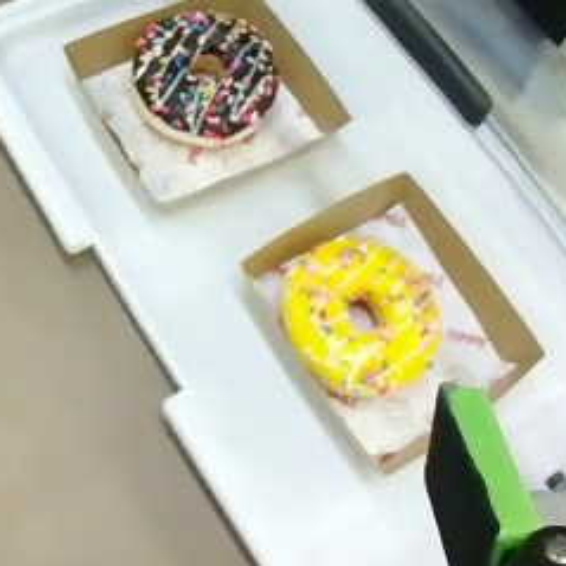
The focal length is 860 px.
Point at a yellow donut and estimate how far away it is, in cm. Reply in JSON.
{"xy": [349, 271], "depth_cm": 46.7}
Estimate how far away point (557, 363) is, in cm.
48.9
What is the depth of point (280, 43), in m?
0.561
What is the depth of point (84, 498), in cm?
42.7
